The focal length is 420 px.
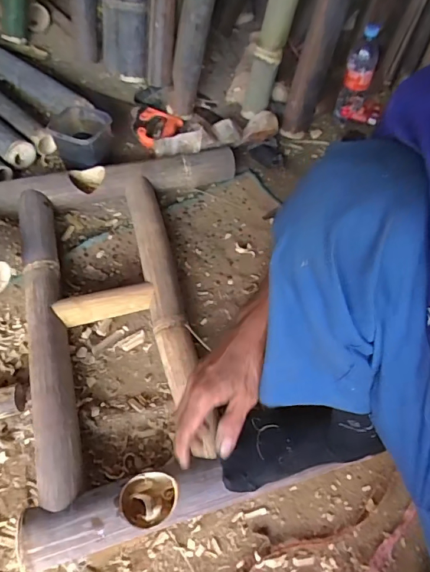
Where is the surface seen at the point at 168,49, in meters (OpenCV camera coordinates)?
(-0.120, -0.604, 1.074)

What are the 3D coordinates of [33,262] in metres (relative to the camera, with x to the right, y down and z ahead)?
(-0.322, -0.043, 0.749)

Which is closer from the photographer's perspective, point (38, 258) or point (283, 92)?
point (38, 258)

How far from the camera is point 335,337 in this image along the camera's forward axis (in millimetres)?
335

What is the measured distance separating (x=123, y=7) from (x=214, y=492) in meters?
1.143

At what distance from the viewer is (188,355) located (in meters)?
0.682

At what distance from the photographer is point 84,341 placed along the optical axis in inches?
29.32

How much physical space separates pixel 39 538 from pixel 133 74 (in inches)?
43.37

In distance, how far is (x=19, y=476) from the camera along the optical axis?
24.40 inches

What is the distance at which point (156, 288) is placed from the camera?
0.734 meters

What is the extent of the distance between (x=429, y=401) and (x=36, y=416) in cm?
52.9

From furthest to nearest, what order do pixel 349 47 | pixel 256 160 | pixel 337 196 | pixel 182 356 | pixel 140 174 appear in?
pixel 349 47, pixel 256 160, pixel 140 174, pixel 182 356, pixel 337 196

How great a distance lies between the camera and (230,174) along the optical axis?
0.969 metres

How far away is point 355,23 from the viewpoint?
1223 mm

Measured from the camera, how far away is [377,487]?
635 mm

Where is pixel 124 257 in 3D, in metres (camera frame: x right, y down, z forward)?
(-0.183, -0.058, 0.850)

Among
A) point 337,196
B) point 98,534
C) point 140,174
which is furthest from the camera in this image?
point 140,174

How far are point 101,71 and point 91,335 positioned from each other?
81.4cm

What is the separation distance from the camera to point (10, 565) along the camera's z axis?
563 millimetres

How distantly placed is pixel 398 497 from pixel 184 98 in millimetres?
945

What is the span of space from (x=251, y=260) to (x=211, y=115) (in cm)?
47.5

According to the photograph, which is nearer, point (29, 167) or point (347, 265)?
point (347, 265)
